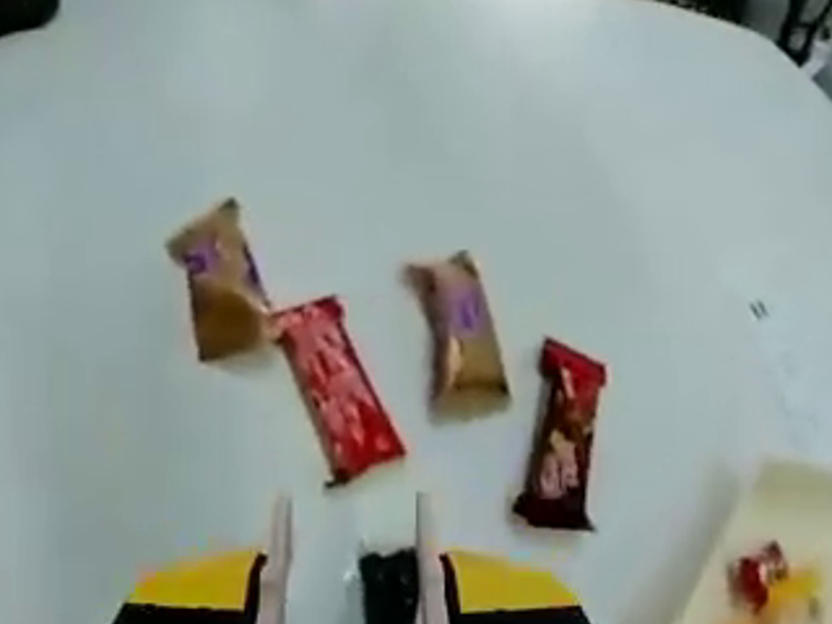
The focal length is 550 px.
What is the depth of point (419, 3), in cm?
46.6
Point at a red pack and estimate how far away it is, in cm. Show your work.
Location: (352, 422)
Edges: (304, 400), (365, 377)
Apparent size = sqrt((365 - 304)**2 + (400 - 377)**2) = 65 px
Actual size ~ 2.7 cm
Depth = focal length * actual size / apparent size = 550 * 2.7 / 65 = 22.8 cm
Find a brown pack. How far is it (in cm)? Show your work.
Location: (224, 287)
Edges: (190, 289), (257, 269)
Apparent size = sqrt((257 - 190)**2 + (289 - 269)**2) = 70 px
Actual size ~ 3.1 cm
Depth = focal length * actual size / apparent size = 550 * 3.1 / 70 = 24.4 cm
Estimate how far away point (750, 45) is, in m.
0.62
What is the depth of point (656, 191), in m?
0.35
